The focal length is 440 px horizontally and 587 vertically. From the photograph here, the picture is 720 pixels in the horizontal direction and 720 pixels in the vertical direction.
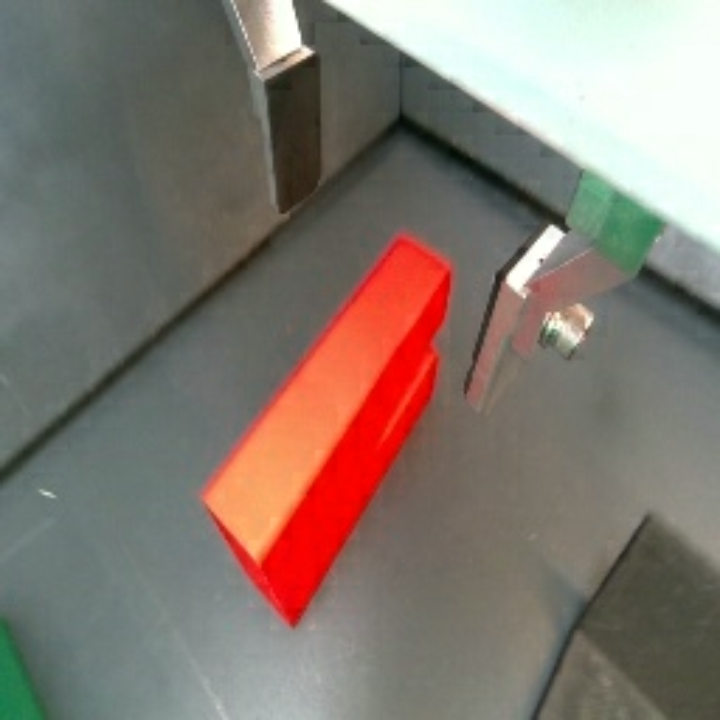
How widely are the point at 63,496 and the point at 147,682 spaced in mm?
77

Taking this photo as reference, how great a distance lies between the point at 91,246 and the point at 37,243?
21 millimetres

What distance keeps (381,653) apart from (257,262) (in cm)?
16.8

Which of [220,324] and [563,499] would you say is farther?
[220,324]

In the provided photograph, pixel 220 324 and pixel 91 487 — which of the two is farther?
pixel 220 324

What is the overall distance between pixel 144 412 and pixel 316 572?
0.352ft

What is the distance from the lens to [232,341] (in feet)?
0.75

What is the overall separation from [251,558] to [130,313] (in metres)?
0.14

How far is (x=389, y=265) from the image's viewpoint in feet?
0.53

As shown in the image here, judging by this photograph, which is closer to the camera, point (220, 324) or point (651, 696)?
point (651, 696)

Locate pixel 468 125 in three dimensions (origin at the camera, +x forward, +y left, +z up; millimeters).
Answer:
(276, -74, 112)

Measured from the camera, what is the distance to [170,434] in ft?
0.68

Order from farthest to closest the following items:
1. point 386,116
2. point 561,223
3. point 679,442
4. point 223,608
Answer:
point 386,116
point 561,223
point 679,442
point 223,608

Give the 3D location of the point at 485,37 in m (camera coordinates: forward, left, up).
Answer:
(0.072, -0.022, 0.040)

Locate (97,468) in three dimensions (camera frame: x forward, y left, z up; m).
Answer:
(0.200, 0.116, -0.036)

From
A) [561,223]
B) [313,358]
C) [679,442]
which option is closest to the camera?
[313,358]

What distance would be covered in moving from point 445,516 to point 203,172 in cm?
17.8

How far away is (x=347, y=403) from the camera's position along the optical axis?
0.14m

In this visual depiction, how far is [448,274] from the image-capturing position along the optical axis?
0.16m

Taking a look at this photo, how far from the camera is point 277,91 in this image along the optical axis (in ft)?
0.40

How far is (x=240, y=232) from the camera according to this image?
245 mm

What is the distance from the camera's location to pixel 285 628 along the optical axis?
0.17 meters

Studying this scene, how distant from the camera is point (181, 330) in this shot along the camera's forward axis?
23.4 cm
